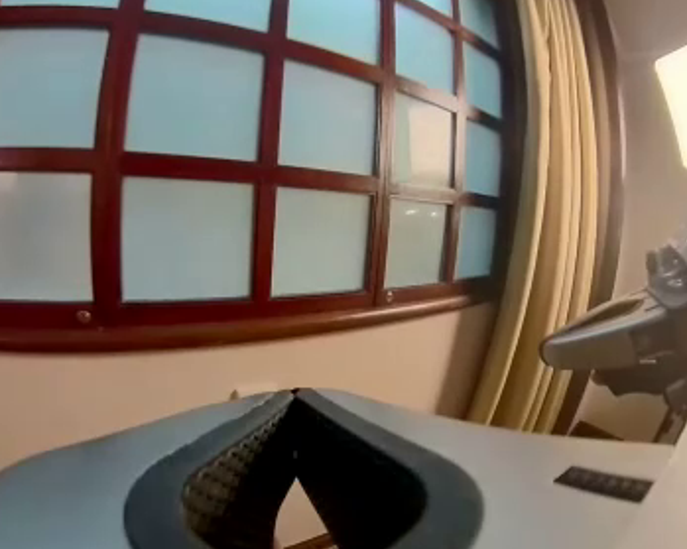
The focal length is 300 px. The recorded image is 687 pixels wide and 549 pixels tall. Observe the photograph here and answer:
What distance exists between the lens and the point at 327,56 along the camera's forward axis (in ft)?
1.661

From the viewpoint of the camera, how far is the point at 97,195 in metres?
0.356

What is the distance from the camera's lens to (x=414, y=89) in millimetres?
640

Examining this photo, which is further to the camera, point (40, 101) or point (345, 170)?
point (345, 170)

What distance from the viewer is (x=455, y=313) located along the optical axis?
0.922m

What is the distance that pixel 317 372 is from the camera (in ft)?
2.187

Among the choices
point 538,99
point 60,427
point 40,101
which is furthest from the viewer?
point 538,99

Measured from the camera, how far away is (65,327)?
0.366 metres

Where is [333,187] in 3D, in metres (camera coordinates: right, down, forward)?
(-0.018, -0.176, 0.588)

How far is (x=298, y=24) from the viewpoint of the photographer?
0.457 metres

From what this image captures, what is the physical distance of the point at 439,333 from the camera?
0.898 metres

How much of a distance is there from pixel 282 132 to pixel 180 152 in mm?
192

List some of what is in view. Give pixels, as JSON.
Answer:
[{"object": "window", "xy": [186, 99]}]

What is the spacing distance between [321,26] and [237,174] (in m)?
0.362

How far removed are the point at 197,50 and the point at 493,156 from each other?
88.2 cm

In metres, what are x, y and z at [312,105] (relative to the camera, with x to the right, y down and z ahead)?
(-0.054, -0.329, 0.519)

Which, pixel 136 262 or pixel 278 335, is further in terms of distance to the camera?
pixel 278 335

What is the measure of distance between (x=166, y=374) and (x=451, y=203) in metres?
0.794
